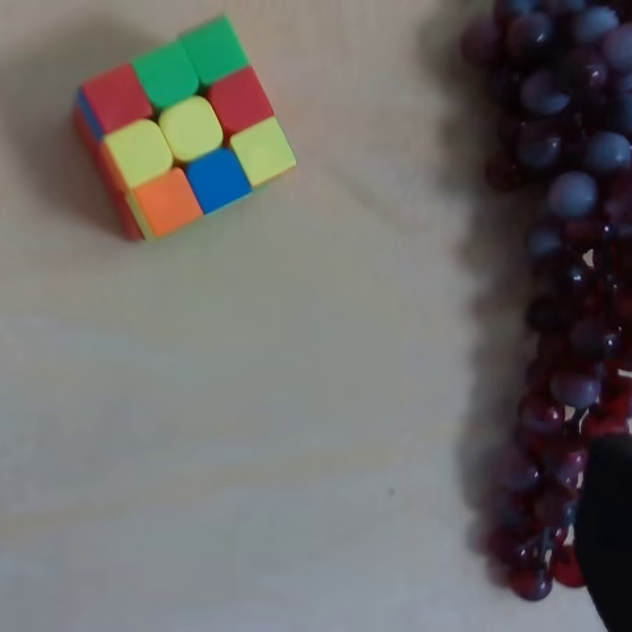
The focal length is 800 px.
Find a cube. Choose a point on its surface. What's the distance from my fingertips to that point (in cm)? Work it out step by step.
Where the fingertips would meet: at (252, 503), depth: about 12.0 cm
Cube: at (183, 125), depth: about 26.4 cm
Forward = object depth - fingertip depth = 26.4 - 12.0 = 14.4 cm
Right of the fingertips: about -1.8 cm
Down from the fingertips: about -9.1 cm
Distance = sqrt(forward^2 + right^2 + down^2) = sqrt(14.4^2 + (-1.8)^2 + (-9.1)^2) = 17.1 cm
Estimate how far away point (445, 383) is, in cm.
35.2
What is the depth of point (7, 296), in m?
0.302
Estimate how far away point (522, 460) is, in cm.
34.1
